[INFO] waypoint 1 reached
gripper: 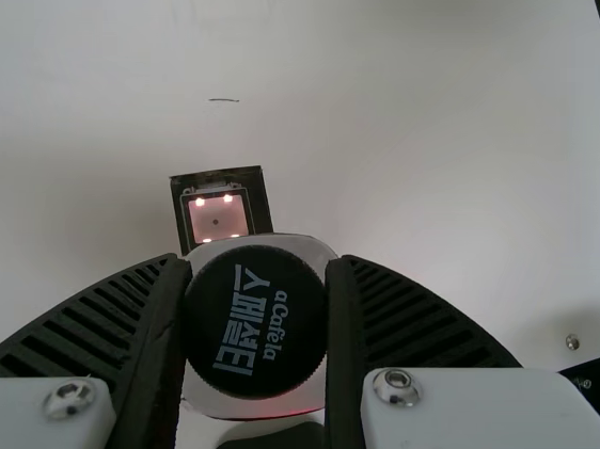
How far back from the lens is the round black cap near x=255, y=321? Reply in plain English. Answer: Measured from the camera, the round black cap near x=255, y=321 is 0.105 m away.
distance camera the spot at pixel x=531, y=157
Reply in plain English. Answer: From where the picture was taken, the spot at pixel x=531, y=157 is about 0.396 m away.
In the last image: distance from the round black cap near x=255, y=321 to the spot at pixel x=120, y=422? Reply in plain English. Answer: The distance of the round black cap near x=255, y=321 from the spot at pixel x=120, y=422 is about 0.043 m.
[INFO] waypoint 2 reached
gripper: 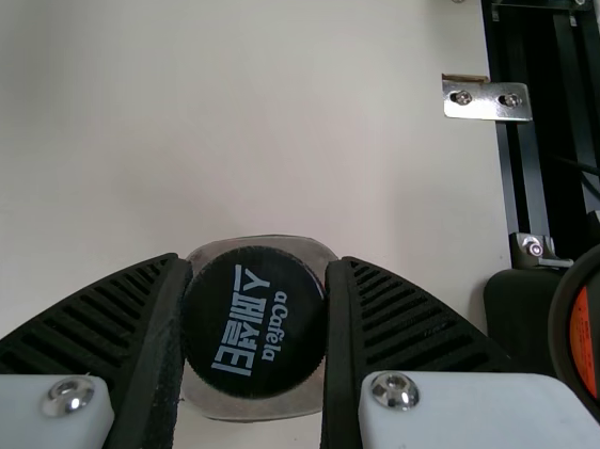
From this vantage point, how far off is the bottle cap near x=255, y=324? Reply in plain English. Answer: The bottle cap near x=255, y=324 has a depth from the camera of 0.105 m.
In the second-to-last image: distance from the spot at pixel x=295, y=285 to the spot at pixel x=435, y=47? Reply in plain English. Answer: Measured in 3D, the distance from the spot at pixel x=295, y=285 to the spot at pixel x=435, y=47 is 0.354 m.
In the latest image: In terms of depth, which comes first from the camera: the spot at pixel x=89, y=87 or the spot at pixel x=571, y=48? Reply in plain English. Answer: When the spot at pixel x=89, y=87 and the spot at pixel x=571, y=48 are compared by distance to the camera, the closer is the spot at pixel x=89, y=87.
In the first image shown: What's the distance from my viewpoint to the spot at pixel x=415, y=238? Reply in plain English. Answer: Seen from the camera, the spot at pixel x=415, y=238 lies at a depth of 0.354 m.
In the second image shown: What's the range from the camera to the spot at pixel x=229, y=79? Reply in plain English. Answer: The distance between the camera and the spot at pixel x=229, y=79 comes out to 0.313 m.
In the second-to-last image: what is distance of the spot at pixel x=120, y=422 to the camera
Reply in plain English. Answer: The spot at pixel x=120, y=422 sits 0.068 m from the camera.
